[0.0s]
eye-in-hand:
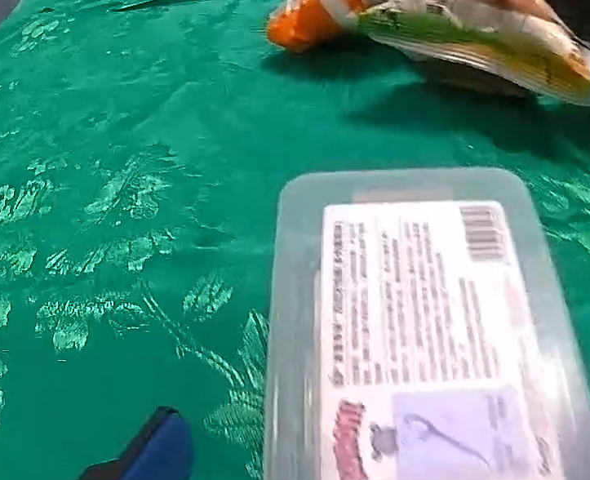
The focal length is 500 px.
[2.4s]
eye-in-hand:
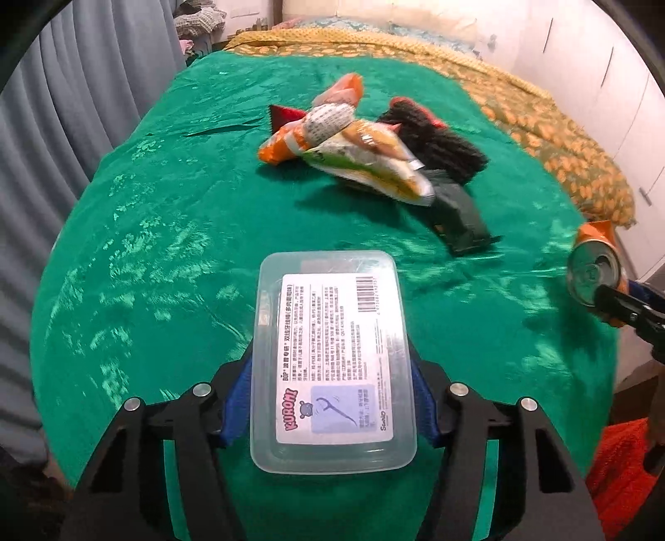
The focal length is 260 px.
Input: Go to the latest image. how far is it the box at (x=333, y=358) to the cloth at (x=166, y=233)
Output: It's about 6 inches.
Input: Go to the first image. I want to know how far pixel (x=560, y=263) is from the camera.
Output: About 5 inches.
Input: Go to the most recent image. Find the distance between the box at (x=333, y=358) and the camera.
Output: 3 inches, roughly.
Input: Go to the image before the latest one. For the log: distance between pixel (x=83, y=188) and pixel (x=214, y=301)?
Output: 3 inches
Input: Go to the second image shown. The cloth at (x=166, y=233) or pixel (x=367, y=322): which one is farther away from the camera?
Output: Looks like the cloth at (x=166, y=233).
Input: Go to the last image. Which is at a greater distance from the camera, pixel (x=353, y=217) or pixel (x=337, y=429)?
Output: The more distant is pixel (x=353, y=217).
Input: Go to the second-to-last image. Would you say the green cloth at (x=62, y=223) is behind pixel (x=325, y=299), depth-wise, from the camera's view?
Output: yes
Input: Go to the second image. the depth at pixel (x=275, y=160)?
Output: About 8 inches from the camera.
